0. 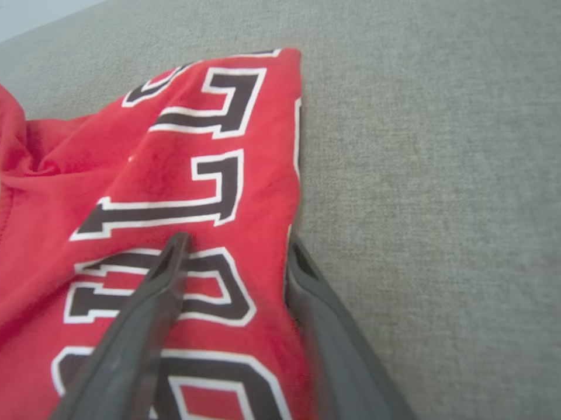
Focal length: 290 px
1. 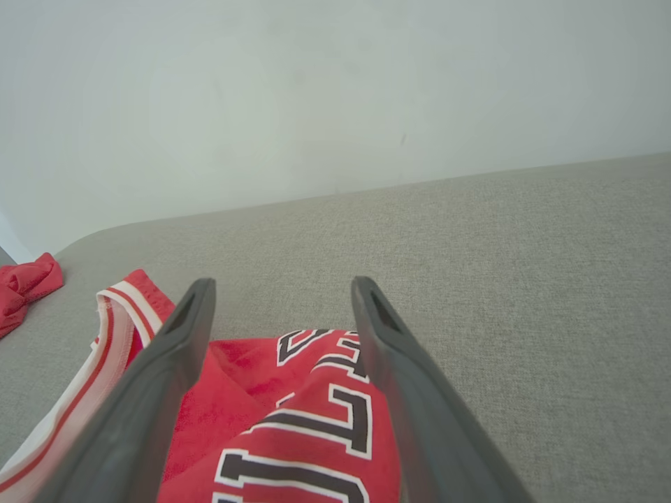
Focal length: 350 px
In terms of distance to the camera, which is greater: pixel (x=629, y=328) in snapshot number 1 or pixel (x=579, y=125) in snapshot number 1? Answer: My answer is pixel (x=579, y=125) in snapshot number 1.
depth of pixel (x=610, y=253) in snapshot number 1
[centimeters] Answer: Maybe 21.7 cm.
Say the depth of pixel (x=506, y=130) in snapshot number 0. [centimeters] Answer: Roughly 9.9 cm.
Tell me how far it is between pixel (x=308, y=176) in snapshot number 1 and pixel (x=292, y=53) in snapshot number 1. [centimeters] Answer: I get 17.7 cm.
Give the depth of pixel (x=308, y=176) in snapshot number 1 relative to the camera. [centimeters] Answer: It's about 55.3 cm away.
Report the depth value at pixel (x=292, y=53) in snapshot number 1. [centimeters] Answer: I'd say 44.6 cm.
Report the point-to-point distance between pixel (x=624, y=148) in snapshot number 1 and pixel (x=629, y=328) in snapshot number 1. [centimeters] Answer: The distance is about 36.0 cm.
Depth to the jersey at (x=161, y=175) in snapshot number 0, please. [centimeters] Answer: Close to 9.3 cm.
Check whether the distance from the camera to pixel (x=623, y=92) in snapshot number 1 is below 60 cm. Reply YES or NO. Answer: YES.
